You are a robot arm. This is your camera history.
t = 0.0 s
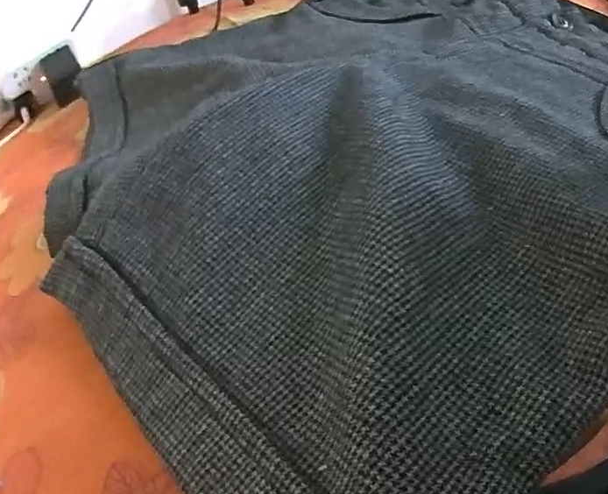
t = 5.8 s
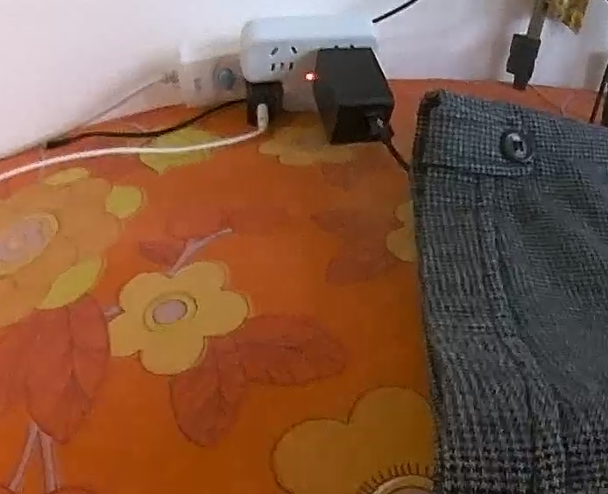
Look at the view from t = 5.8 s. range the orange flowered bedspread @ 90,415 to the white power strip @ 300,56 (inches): 10.2
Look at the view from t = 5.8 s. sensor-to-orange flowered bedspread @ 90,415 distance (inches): 7.6
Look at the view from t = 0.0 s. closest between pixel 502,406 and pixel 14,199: pixel 502,406
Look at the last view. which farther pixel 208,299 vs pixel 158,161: pixel 158,161
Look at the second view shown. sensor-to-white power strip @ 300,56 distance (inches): 13.8
